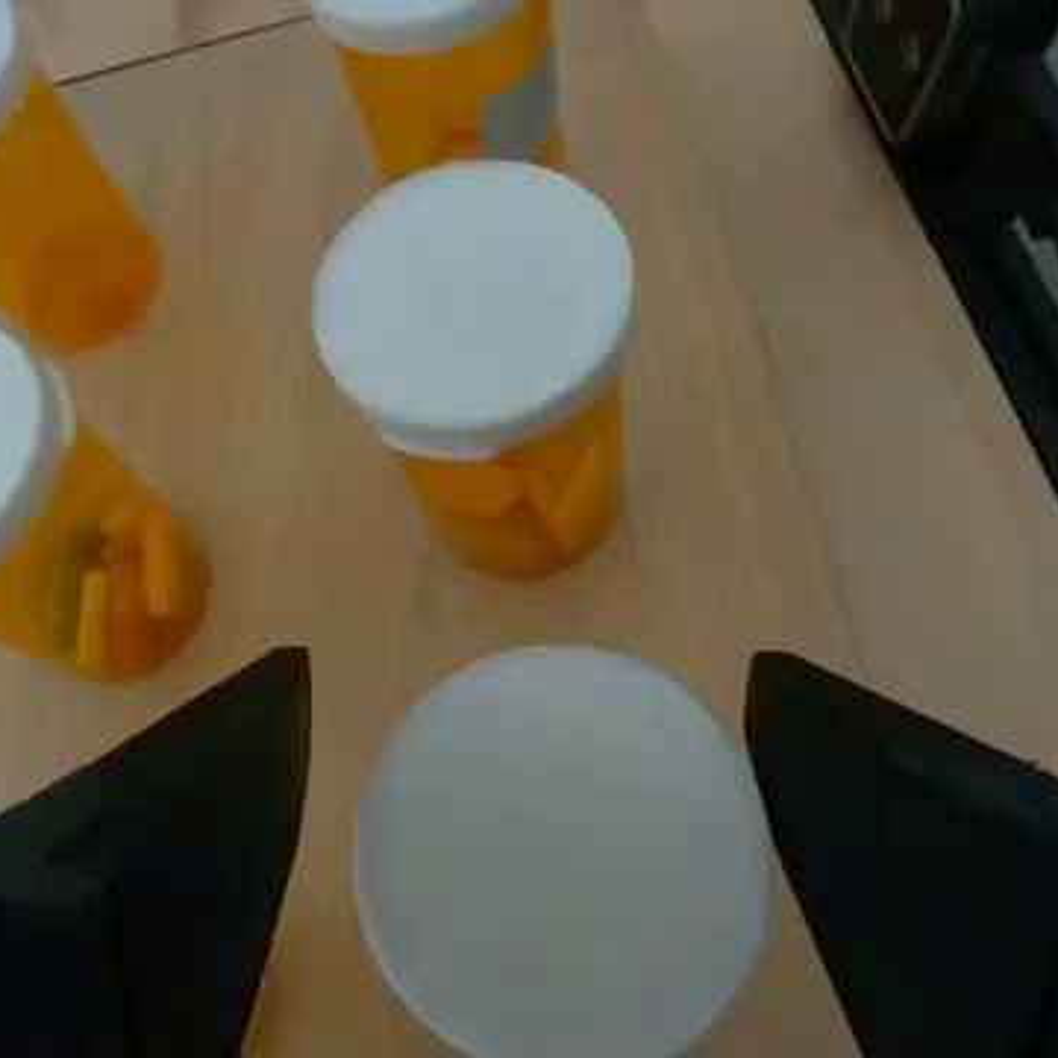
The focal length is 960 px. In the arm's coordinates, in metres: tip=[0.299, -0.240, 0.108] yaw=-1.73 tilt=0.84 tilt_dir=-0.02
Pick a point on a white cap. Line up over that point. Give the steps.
White cap: pixel (559, 827)
Where the gripper would land: (547, 703)
Gap right in the picture: about 0.002 m
Gap up in the picture: about -0.016 m
Picture right, in the arm's axes = (cos(yaw), sin(yaw)) = (cos(-1.73), sin(-1.73)) = (-0.159, -0.987)
Picture up, in the arm's axes = (-sin(yaw), cos(yaw)) = (0.987, -0.159)
Move = gap right * picture right + gap up * picture up = 0.002 * (-0.159, -0.987) + (-0.016) * (0.987, -0.159) = (-0.016, 0.001) m
New position = tip + move = (0.299, -0.240) + (-0.016, 0.001) = (0.283, -0.239) m
Length of the move = sqrt((-0.016)^2 + 0.001^2) = 0.016 m
Lined up before moving (within 0.02 m)? 0.016 < 0.02, so yes
